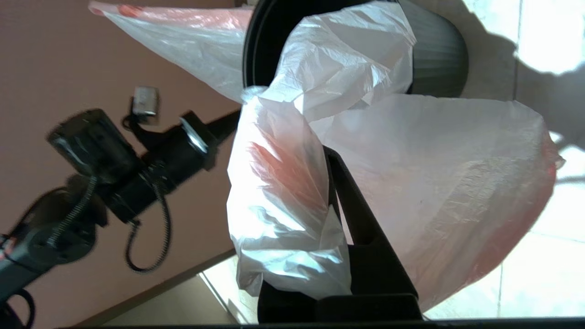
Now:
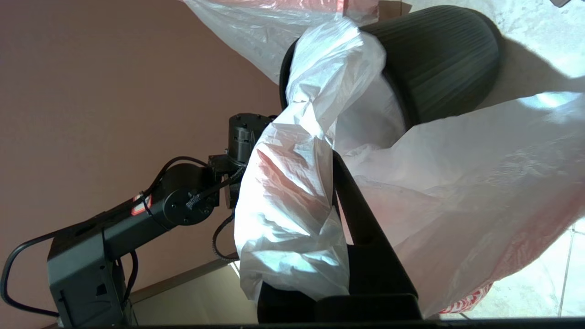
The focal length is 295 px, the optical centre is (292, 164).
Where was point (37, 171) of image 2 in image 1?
out of view
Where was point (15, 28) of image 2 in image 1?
out of view
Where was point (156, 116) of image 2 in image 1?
hidden
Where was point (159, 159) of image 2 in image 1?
hidden
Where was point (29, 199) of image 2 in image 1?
out of view
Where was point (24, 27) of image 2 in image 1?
out of view
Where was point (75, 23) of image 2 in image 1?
out of view
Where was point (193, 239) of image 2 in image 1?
[143, 257]
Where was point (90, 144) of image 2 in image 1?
[12, 167]
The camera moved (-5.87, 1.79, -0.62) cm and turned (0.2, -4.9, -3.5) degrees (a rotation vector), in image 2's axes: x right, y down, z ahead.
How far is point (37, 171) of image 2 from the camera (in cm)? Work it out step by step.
Match in image 1: out of view, so can't triangulate
Depth by eye ≈ 51.2 cm
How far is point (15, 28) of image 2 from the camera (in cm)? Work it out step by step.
Match in image 1: out of view, so can't triangulate
Depth by eye ≈ 47.0 cm
